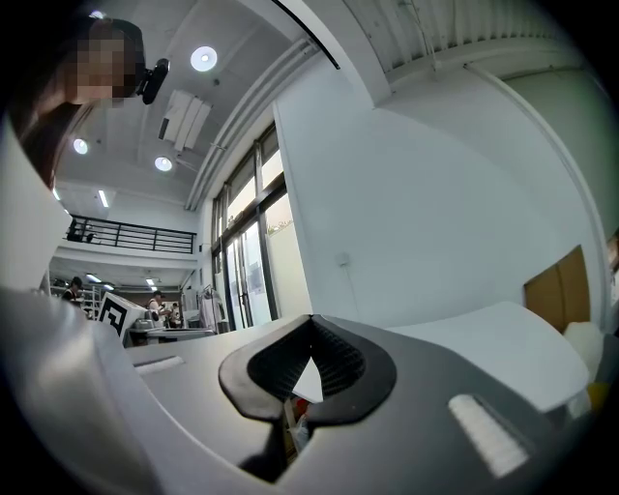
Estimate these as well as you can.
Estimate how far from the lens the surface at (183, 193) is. The camera is 166.9 inches from the surface at (183, 193).
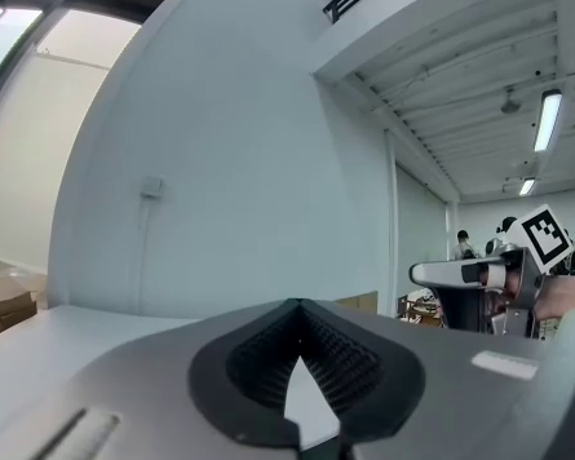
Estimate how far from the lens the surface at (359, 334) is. The camera is 2.8 inches from the surface at (359, 334).
